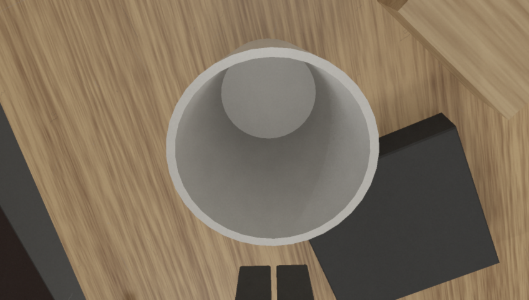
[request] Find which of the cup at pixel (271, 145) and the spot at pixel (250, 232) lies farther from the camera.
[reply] the cup at pixel (271, 145)
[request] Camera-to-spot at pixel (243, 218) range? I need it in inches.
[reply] around 7.8 in
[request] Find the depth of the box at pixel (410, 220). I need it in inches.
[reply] around 9.9 in
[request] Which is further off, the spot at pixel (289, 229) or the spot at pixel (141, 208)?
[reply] the spot at pixel (141, 208)
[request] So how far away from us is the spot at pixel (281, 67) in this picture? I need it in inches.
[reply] around 9.5 in
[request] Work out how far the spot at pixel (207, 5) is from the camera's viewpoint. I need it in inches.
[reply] around 9.3 in
